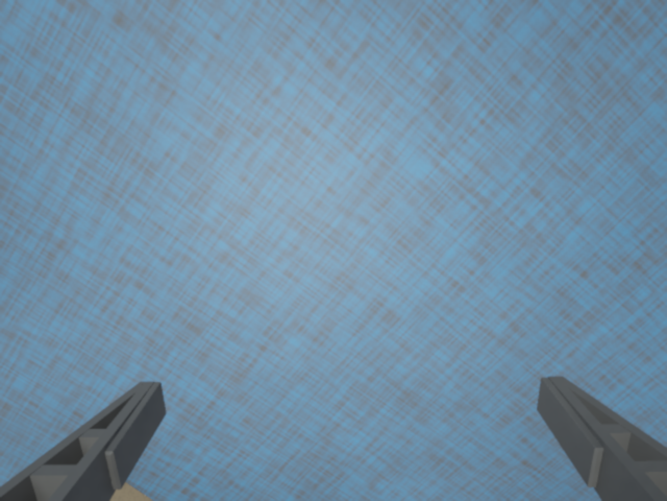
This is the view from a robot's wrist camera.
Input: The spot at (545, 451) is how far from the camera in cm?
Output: ~17 cm
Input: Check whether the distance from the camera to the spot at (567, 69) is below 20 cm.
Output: yes
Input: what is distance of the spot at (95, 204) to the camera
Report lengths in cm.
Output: ~14 cm
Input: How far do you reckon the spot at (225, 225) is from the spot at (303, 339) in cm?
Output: ~5 cm
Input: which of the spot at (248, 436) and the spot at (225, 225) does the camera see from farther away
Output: the spot at (248, 436)
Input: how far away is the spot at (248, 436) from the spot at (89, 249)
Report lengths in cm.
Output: ~9 cm
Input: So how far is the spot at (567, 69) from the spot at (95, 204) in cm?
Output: ~15 cm
